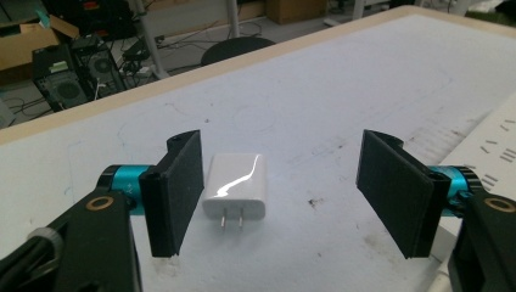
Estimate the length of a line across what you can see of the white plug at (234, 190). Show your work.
Actual size ≈ 5.4 cm
Edge pixels: (234, 153), (234, 219)
Size in the image = 219 − 153 = 66 px
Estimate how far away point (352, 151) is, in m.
0.261
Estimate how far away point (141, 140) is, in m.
0.291
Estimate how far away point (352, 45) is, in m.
0.444
